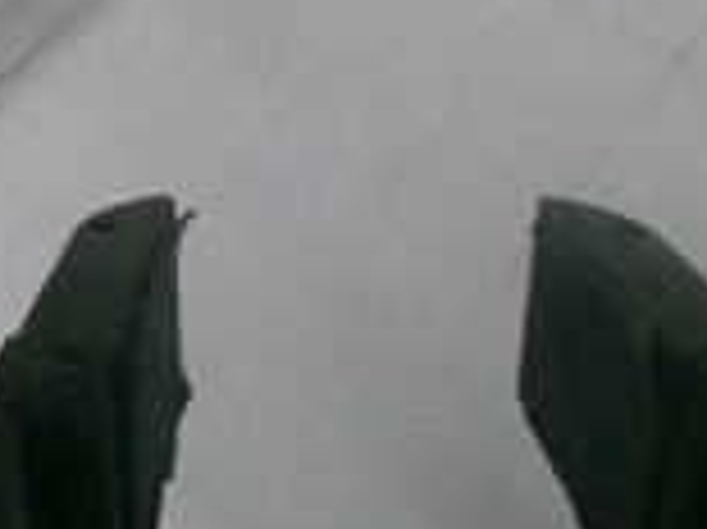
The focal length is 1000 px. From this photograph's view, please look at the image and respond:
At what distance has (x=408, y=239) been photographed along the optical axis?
196 millimetres

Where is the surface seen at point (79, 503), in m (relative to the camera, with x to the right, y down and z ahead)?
(-0.021, 0.018, 0.075)

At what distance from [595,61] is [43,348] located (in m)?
0.163

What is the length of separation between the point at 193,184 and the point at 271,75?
3.2cm

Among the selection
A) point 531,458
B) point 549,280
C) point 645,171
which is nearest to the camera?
point 549,280

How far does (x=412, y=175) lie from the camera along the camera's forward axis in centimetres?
20.3

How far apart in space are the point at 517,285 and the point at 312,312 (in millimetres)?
39

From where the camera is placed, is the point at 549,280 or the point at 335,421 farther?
the point at 335,421

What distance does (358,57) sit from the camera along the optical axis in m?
0.218

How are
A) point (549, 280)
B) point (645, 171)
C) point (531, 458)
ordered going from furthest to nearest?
point (645, 171)
point (531, 458)
point (549, 280)

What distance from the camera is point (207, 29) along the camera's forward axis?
0.226 m

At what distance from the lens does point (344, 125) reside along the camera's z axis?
21.1cm

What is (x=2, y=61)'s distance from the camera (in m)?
0.227

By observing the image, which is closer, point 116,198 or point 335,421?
point 335,421

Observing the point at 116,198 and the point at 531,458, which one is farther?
the point at 116,198

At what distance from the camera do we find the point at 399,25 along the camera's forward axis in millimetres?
222

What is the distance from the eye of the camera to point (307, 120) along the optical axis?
212mm

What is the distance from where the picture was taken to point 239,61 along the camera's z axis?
22.1cm

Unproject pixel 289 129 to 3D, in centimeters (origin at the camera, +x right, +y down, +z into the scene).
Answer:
(-1.4, -2.9, 21.1)

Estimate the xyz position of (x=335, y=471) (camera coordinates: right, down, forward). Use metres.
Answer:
(-0.004, 0.037, 0.176)

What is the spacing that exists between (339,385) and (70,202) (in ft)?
0.235

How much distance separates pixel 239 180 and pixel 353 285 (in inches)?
1.37

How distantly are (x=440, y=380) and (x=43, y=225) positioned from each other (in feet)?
0.293
